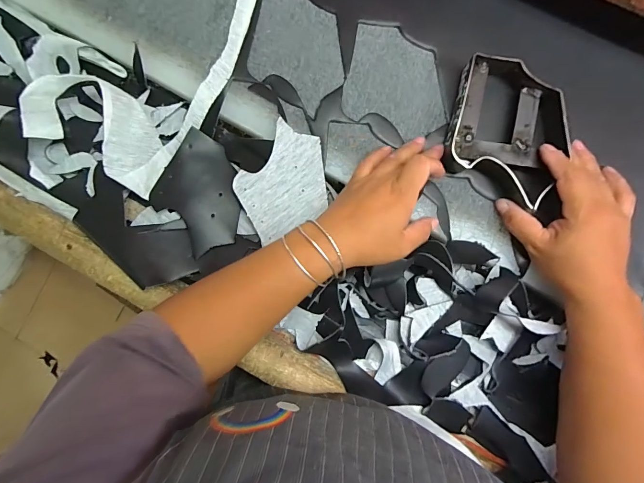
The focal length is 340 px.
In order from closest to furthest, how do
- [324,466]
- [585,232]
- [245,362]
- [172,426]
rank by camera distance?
[324,466], [172,426], [585,232], [245,362]

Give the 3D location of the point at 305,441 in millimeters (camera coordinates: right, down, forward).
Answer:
(-11, 126, 217)

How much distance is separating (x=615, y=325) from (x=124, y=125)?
52.6cm

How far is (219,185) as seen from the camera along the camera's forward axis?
40.0cm

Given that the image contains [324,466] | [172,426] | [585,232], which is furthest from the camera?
[585,232]

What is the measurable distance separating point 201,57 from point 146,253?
9.16 inches

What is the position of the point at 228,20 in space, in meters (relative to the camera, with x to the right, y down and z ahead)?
(-0.107, -0.251, 0.383)

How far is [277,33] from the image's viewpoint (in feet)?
1.258

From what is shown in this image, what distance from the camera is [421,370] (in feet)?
1.277

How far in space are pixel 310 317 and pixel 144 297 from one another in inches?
7.15

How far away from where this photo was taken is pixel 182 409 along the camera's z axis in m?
0.258

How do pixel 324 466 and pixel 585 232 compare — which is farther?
pixel 585 232

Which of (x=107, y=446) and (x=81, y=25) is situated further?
(x=81, y=25)

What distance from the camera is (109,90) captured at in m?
0.368

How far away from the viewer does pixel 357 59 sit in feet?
1.248

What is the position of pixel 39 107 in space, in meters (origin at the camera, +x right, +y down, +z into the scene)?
(-0.324, -0.153, 0.375)

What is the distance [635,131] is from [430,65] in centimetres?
23.1

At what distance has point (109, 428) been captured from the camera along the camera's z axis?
0.213 meters

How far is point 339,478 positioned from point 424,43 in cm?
40.4

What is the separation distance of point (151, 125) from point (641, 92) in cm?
54.5

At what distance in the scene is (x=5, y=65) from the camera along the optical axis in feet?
1.383

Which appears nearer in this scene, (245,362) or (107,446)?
(107,446)

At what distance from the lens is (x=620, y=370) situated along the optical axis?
0.312m
